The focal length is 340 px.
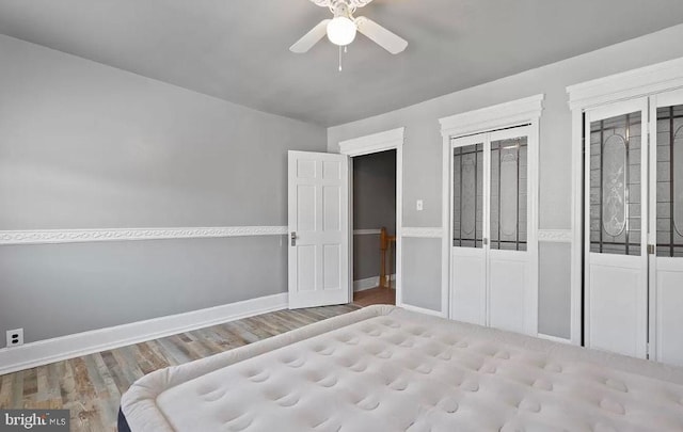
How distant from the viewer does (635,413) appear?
3.39 ft

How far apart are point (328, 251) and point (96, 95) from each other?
2.88 metres

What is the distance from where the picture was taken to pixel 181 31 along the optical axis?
2402mm

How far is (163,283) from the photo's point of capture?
336cm

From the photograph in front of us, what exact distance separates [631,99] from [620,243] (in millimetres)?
1068

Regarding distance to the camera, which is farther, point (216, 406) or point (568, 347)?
point (568, 347)

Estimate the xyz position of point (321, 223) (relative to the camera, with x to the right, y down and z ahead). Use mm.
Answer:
(-255, 97, 4434)

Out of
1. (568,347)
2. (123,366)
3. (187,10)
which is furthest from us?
(123,366)

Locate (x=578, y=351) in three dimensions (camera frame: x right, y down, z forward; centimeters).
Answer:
(104, 59, 150)

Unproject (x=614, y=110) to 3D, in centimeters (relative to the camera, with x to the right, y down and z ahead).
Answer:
(208, -80, 261)

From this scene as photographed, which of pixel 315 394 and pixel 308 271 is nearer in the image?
pixel 315 394

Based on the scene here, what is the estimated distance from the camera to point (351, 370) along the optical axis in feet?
4.42

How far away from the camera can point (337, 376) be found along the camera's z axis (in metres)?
1.30

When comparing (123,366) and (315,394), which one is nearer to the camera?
(315,394)

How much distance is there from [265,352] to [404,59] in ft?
7.94

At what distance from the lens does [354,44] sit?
102 inches

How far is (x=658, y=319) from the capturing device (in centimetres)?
239

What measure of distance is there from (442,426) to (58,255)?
3.15 metres

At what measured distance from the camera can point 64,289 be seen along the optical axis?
2.80 m

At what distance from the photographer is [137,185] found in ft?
10.4

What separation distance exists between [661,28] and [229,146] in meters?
3.78

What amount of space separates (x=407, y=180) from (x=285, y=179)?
1.52 m

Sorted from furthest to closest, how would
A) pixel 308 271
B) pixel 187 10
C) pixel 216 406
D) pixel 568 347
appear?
pixel 308 271, pixel 187 10, pixel 568 347, pixel 216 406
